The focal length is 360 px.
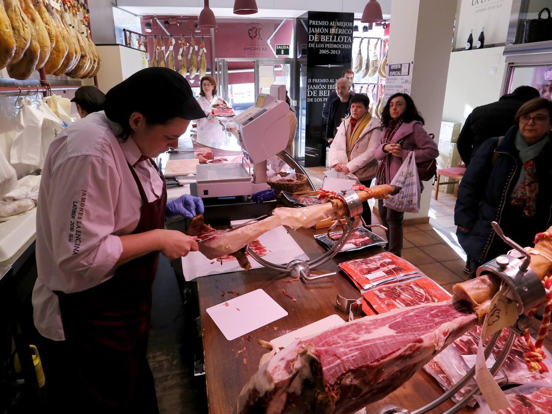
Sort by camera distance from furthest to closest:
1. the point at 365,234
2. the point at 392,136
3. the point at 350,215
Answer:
the point at 392,136
the point at 365,234
the point at 350,215

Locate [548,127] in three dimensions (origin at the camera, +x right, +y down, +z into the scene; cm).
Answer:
(176, -52, 242)

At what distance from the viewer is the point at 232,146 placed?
4677 millimetres

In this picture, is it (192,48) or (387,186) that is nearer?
(387,186)

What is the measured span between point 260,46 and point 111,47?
446cm

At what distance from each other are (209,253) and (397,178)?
2296 mm

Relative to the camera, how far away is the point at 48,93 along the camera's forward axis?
3182 mm

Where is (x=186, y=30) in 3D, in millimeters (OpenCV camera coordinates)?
(-2015, -3940, 7951)

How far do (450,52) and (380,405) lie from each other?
4.60 meters

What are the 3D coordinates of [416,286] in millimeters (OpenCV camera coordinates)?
(606, 347, 1593)

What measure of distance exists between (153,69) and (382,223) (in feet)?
11.1

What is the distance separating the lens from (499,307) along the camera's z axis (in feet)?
2.67

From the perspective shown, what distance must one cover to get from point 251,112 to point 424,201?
11.5 ft

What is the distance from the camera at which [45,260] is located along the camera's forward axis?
4.34ft

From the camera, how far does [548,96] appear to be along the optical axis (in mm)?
4161

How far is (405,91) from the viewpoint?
4.58m

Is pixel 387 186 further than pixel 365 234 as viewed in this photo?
No

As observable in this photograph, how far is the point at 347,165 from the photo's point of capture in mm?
3852

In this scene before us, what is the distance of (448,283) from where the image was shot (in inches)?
138

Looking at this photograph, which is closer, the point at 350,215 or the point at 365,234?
the point at 350,215

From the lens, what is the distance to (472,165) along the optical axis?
9.03ft

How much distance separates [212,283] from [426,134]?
260 centimetres

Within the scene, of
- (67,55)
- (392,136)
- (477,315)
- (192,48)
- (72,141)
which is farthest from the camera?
(192,48)
